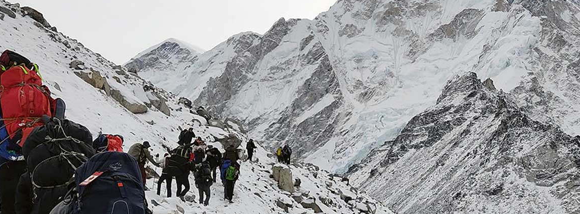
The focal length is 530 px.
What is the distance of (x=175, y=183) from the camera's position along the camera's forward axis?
16889 mm

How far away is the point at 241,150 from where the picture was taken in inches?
967

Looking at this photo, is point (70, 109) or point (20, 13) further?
point (20, 13)

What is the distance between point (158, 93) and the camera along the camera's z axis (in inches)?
1191

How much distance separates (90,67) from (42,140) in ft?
71.3

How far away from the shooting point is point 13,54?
7.09 metres

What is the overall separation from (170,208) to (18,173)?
4727 mm

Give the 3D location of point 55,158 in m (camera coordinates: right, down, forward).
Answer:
(-2.47, 0.54, 5.96)

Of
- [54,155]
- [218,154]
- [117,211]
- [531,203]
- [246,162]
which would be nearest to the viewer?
[117,211]

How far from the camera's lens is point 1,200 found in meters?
6.83

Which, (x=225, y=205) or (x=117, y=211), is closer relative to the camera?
(x=117, y=211)

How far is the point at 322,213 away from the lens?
2010 cm

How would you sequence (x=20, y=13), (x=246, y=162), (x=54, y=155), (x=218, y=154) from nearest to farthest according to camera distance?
(x=54, y=155) → (x=218, y=154) → (x=246, y=162) → (x=20, y=13)

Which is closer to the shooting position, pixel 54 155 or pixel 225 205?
pixel 54 155

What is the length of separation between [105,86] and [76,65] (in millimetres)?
1920

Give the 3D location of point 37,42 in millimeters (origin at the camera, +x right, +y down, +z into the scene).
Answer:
(-11731, -3055, 26199)

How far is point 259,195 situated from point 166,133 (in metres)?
6.24

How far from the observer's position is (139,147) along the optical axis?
13198 millimetres

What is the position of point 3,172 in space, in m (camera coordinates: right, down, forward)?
(-3.41, 0.78, 6.81)

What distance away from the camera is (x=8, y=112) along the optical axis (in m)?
6.85

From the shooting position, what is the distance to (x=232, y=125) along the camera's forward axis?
34.3m

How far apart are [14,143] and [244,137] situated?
24.5 meters

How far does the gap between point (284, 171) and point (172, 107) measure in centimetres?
985
